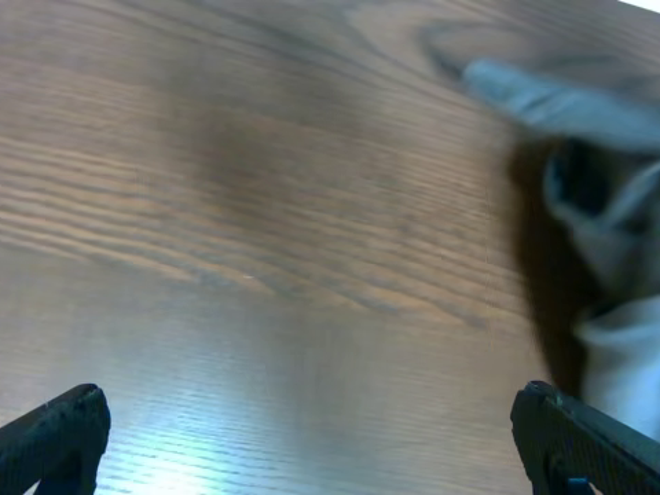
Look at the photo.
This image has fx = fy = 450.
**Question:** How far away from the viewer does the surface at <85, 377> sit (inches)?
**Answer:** Estimated at 12.1in.

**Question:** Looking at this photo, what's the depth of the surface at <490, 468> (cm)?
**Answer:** Depth: 36.4cm.

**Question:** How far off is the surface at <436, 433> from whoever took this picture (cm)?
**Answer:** Estimated at 35.8cm.

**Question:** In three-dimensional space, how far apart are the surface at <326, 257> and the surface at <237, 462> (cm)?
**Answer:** My estimate is 16.7cm.

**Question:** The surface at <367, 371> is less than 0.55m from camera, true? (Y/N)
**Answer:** Y.

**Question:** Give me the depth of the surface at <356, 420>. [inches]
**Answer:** Approximately 13.6in.

